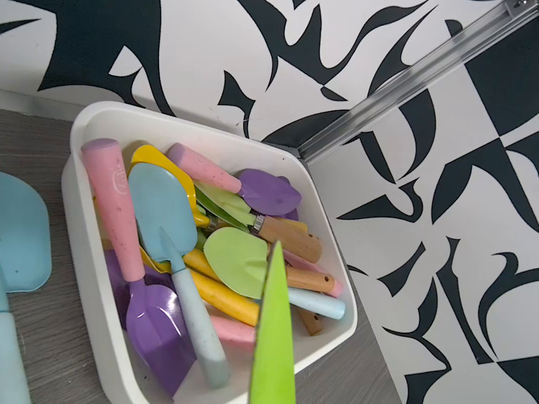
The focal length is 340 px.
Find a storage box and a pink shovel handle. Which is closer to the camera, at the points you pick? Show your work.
Storage box: at (124, 123), depth ≈ 29.0 cm
Pink shovel handle: at (101, 152), depth ≈ 22.6 cm
Compare the depths: 22.6 < 29.0
Answer: pink shovel handle
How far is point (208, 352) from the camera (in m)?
0.292
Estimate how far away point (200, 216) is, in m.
0.351
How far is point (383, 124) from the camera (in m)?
0.657
